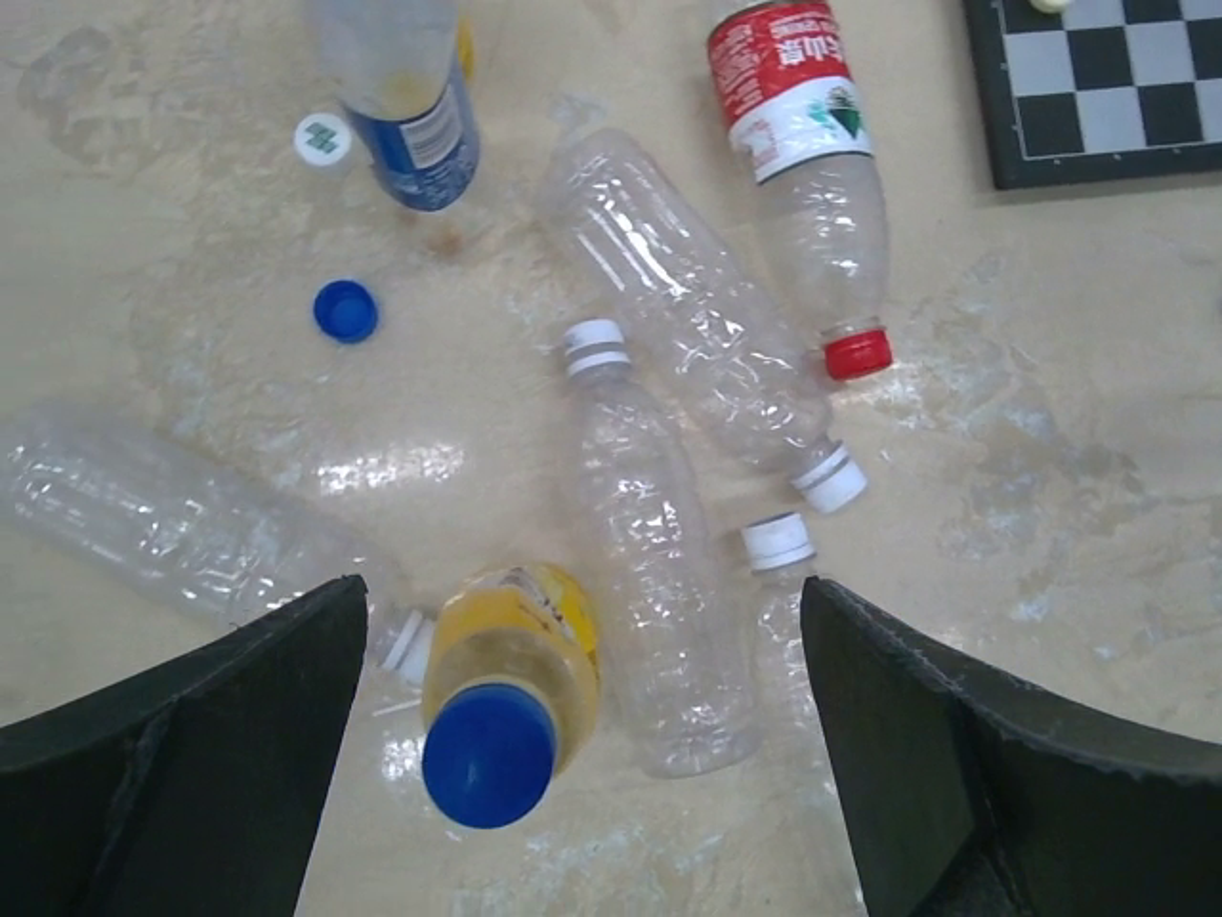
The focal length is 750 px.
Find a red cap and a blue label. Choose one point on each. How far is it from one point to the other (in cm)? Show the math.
Red cap: pixel (860, 354), depth ≈ 36.1 cm
Blue label: pixel (426, 153), depth ≈ 28.1 cm
Difference in the image plane ≈ 20.0 cm
Depth difference = 36.1 − 28.1 = 8.0 cm
Total distance = √(difference in the image plane² + depth difference²) = √(20.0² + 8.0²) = 21.5 cm
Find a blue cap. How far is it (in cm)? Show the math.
Position in the image: (489, 746)
Edge pixels: (489, 684), (489, 828)
Apparent span = 828 − 684 = 144 px
Actual span ≈ 3.0 cm
Distance from the camera = focal length × actual span / apparent span = 750 × 3.0 / 144 = 15.6 cm
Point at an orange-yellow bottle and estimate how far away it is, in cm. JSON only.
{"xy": [510, 679], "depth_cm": 18.2}
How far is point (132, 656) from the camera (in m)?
0.364
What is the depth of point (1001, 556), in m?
0.403
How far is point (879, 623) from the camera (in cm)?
11.0
